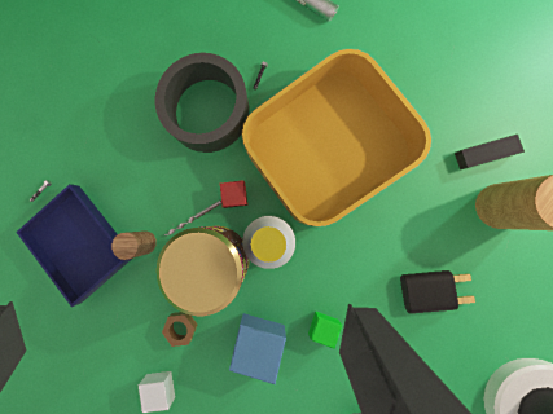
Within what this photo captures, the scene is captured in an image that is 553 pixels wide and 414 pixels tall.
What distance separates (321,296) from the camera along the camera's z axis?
1.326ft

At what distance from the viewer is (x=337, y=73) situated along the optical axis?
411mm

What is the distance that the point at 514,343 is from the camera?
16.03 inches

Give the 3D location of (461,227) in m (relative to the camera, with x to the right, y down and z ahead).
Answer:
(0.189, 0.020, 0.410)

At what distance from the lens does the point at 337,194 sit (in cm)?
40.6

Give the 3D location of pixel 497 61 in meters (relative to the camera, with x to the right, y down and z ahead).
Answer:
(0.231, -0.156, 0.418)

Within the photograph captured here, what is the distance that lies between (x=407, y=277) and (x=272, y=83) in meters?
0.26

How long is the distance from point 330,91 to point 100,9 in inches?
11.84

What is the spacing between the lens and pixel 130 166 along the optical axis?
1.327 feet

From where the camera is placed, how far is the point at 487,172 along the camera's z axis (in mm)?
413

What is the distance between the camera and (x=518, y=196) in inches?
13.65

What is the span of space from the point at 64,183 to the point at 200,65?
217 millimetres

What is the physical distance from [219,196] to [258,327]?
0.15 metres

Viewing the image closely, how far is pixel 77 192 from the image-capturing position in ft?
1.26
